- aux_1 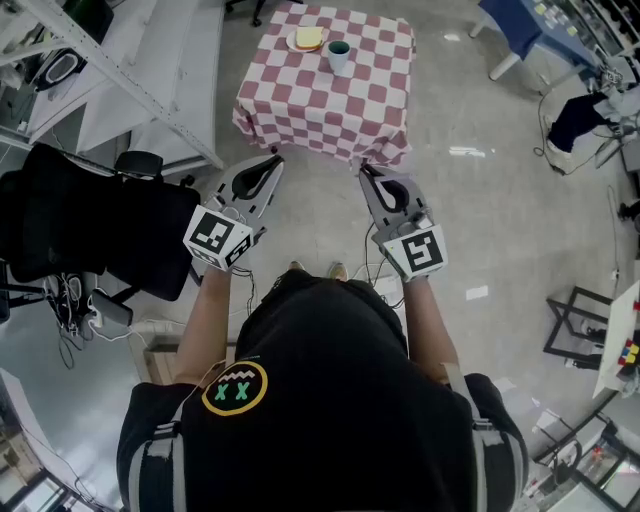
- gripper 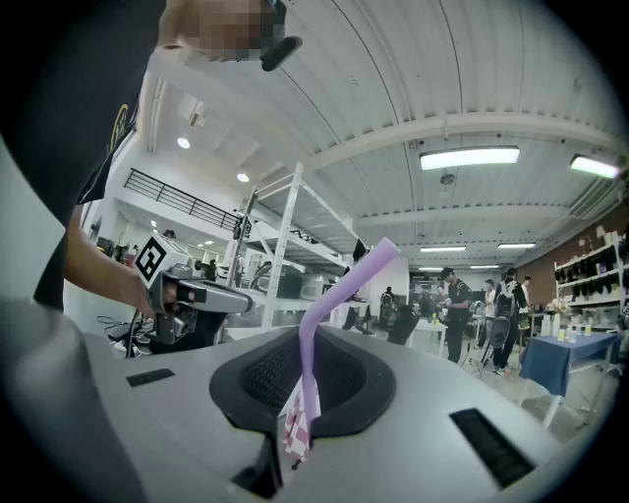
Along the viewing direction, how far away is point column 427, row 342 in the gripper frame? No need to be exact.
2.9 meters.
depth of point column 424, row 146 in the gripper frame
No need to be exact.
1.4 meters.
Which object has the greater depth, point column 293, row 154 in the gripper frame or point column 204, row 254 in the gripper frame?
Point column 204, row 254 in the gripper frame.
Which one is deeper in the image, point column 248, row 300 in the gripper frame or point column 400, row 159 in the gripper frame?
Point column 400, row 159 in the gripper frame.
